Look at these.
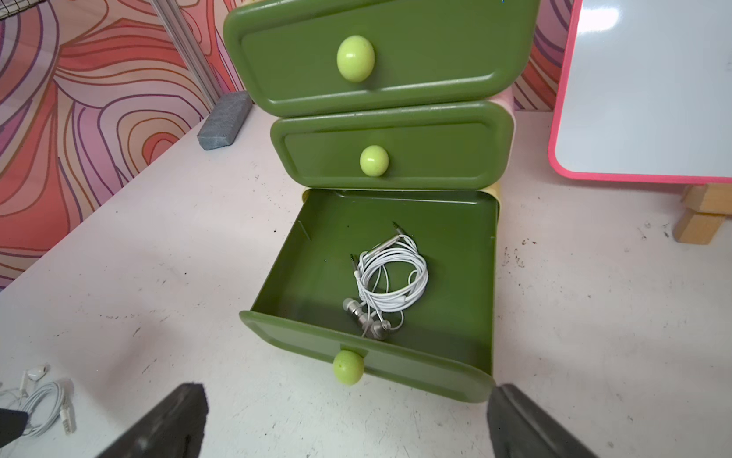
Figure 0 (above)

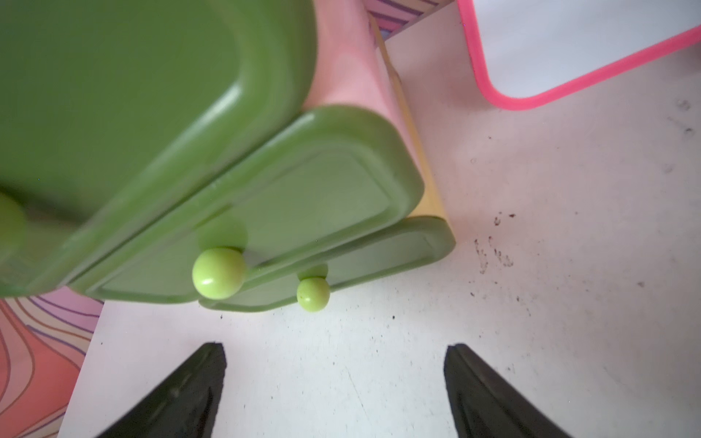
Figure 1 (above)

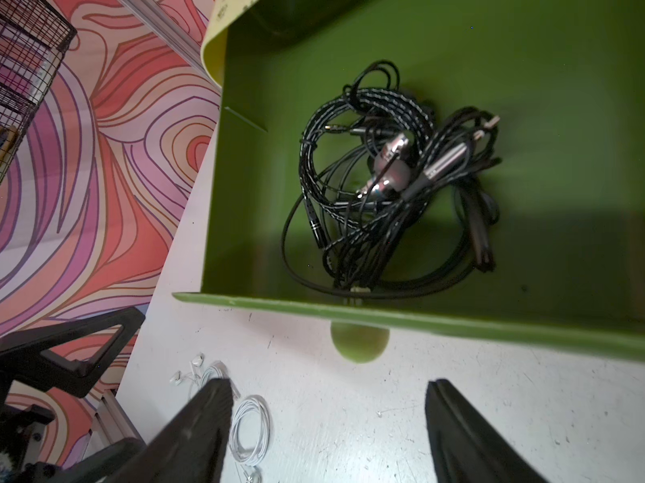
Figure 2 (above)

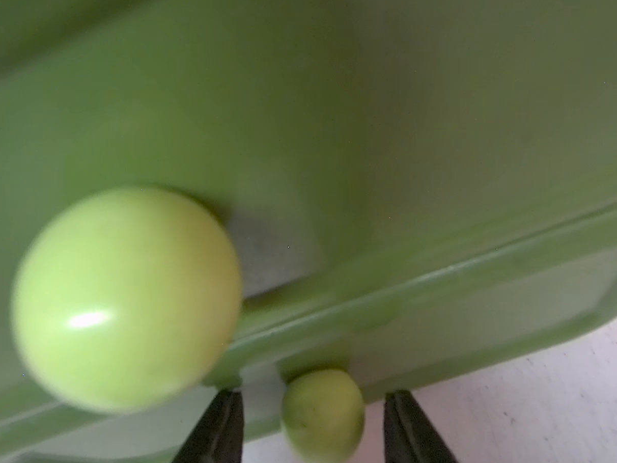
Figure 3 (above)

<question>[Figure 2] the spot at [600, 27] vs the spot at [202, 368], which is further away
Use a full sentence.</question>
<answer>Comparing the spot at [202, 368] and the spot at [600, 27], the more distant object is the spot at [202, 368].</answer>
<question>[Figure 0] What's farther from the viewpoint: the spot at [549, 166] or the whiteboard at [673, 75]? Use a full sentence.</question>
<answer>Of the spot at [549, 166] and the whiteboard at [673, 75], the more remote from the camera is the spot at [549, 166].</answer>
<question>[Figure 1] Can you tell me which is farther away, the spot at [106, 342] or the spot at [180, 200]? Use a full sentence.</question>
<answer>Of the spot at [106, 342] and the spot at [180, 200], the one with the larger depth is the spot at [106, 342].</answer>
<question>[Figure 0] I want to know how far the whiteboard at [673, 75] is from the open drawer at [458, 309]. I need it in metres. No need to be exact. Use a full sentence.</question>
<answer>In the real scene, the whiteboard at [673, 75] and the open drawer at [458, 309] are separated by 0.23 meters, point to point.</answer>
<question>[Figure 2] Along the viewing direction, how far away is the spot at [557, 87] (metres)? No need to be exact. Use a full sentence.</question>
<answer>The spot at [557, 87] lies at roughly 0.09 meters from the camera.</answer>
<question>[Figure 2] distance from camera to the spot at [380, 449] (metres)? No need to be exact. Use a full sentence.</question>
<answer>The distance from the camera to the spot at [380, 449] is 0.25 meters.</answer>
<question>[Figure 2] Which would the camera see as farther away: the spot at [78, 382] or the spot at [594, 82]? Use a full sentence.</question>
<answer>Between the spot at [78, 382] and the spot at [594, 82], the more distant from the lens is the spot at [78, 382].</answer>
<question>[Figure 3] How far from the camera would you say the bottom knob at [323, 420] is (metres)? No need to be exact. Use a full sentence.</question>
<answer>The scene depth at the bottom knob at [323, 420] is 0.09 meters.</answer>
